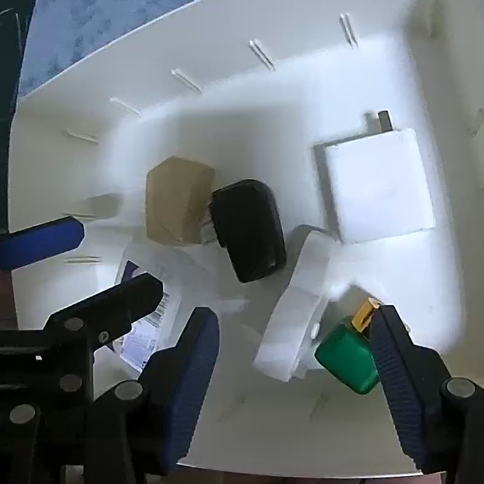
Prompt: Would the white charger at (380, 183) appear on the right or left if this photo were shown mirrored?
Options: right | left
Response: left

Prompt: Would rotating the camera to the left push the white charger at (380, 183) further from the centre of view?
Options: yes | no
Response: yes

